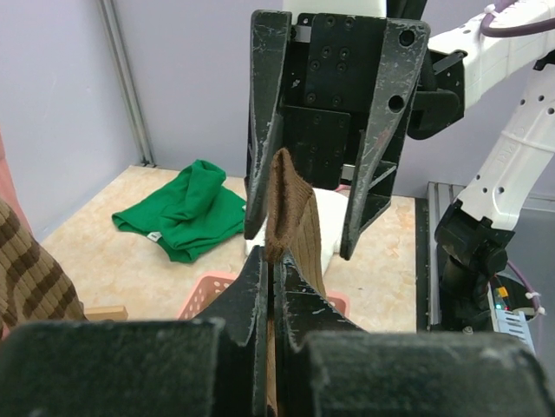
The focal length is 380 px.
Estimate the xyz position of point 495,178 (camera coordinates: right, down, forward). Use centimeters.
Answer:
(27.1, -3.7, 46.7)

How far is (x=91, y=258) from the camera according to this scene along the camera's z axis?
0.69 m

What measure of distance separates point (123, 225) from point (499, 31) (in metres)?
0.69

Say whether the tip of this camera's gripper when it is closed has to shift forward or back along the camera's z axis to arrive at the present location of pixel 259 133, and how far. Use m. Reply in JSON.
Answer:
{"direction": "forward", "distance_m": 0.042}

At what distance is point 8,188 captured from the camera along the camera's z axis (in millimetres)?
277

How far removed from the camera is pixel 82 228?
2.491 ft

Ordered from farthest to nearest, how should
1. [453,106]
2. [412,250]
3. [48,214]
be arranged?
[48,214] > [412,250] > [453,106]

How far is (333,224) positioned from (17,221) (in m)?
0.51

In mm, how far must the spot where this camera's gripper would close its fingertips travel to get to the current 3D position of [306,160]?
99

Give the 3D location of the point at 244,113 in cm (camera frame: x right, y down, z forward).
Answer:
(-7.8, -22.4, 88.5)

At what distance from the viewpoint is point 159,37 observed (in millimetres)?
836

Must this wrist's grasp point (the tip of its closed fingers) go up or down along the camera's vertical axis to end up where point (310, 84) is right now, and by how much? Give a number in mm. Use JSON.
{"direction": "up", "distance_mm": 90}

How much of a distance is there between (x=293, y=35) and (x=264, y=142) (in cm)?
7.0

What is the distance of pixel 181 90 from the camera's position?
89.9cm

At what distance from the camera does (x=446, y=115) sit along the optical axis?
0.30 m

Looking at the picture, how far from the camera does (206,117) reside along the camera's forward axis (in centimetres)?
92.1

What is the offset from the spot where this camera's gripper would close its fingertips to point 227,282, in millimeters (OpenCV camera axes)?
(-67, 84, 371)

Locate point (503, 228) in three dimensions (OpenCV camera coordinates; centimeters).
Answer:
(28.4, 2.5, 47.3)

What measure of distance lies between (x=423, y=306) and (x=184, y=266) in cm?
40.0

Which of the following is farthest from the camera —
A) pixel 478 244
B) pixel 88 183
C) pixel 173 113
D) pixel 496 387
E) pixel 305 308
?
pixel 173 113

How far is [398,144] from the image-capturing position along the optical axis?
21.4 centimetres

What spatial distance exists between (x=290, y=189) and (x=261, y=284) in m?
0.05

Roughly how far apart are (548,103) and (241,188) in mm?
590

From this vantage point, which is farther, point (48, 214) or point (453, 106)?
point (48, 214)

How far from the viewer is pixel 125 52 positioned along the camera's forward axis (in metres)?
0.88

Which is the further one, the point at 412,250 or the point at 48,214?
the point at 48,214

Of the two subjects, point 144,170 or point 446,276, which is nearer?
point 446,276
